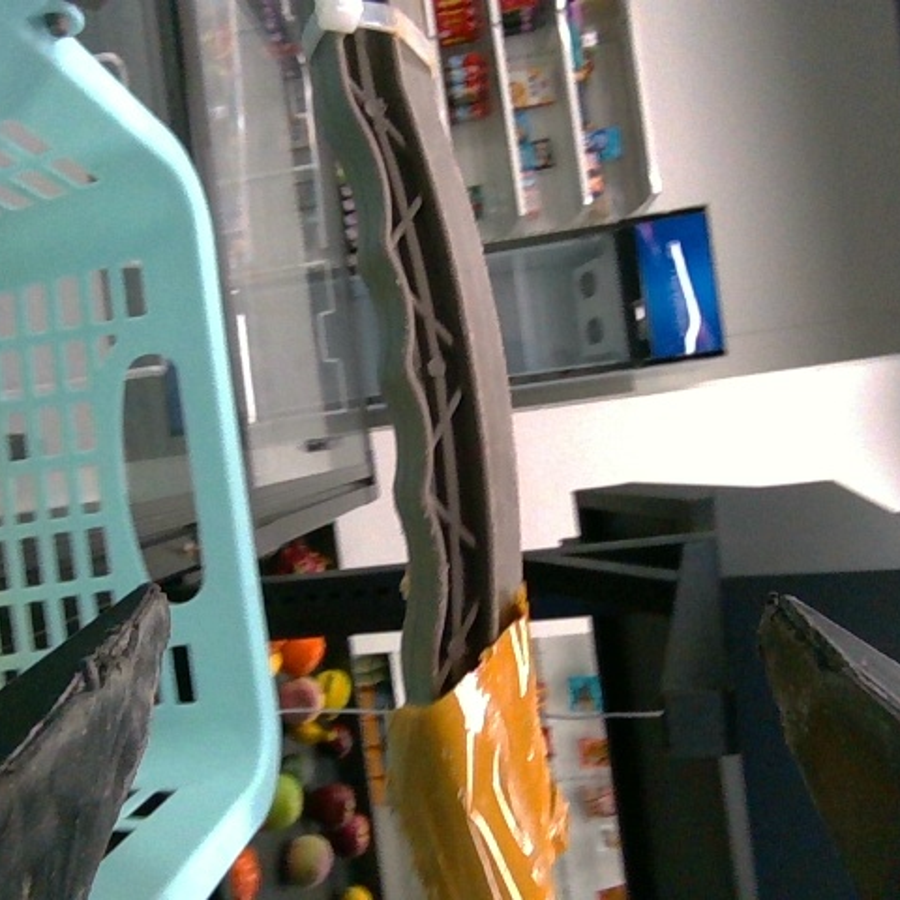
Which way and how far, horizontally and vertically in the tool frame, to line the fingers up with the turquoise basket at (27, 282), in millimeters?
left by 174mm, down by 28mm
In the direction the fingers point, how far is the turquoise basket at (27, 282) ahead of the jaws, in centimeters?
approximately 24.9cm
